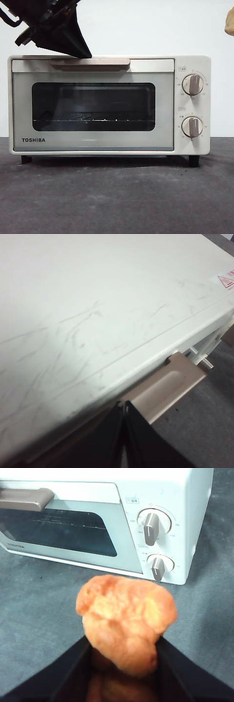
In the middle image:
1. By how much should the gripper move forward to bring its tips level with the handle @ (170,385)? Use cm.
2.5 centimeters
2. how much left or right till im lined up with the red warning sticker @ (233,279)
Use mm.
102 millimeters right
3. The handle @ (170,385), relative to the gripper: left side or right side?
Right
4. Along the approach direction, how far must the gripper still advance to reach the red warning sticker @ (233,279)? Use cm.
12.1 centimeters
